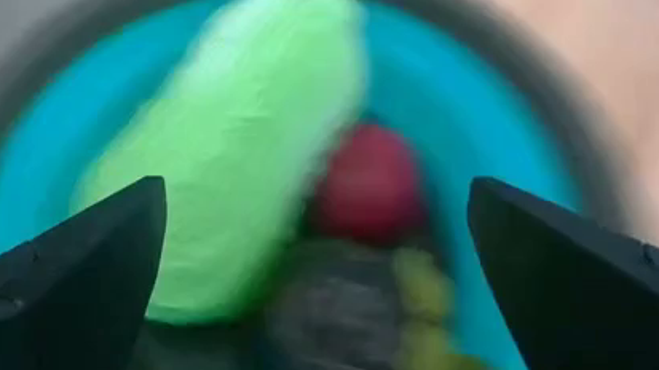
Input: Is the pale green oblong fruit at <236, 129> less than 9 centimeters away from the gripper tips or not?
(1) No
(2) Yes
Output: (2) Yes
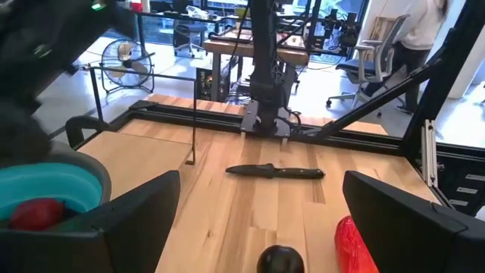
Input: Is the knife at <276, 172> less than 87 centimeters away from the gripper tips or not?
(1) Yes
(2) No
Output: (1) Yes
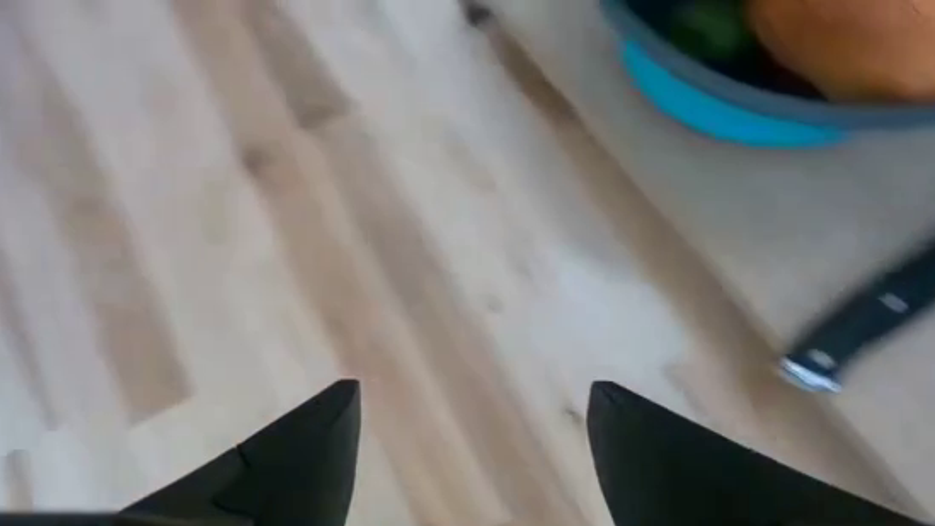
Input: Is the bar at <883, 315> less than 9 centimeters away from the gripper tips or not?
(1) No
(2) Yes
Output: (1) No
